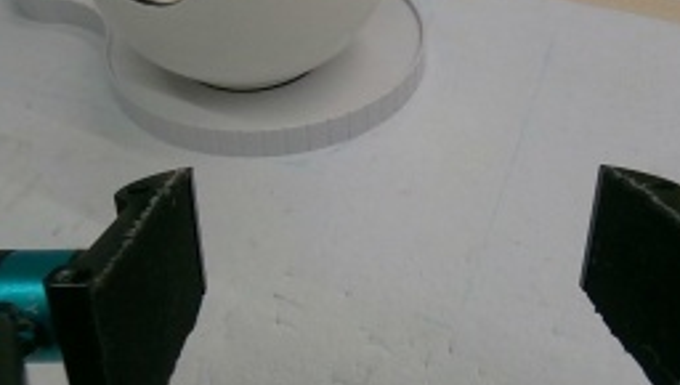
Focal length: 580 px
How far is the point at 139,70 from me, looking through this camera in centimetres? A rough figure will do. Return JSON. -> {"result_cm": 29}
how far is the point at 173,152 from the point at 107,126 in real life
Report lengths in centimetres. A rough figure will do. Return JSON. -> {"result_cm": 4}
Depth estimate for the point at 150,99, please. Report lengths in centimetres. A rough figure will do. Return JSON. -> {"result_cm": 27}
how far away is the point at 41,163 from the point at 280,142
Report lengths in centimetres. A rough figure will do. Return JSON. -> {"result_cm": 11}
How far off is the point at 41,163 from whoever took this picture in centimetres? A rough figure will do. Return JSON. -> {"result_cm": 26}
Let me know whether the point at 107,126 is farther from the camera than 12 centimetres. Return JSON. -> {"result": true}
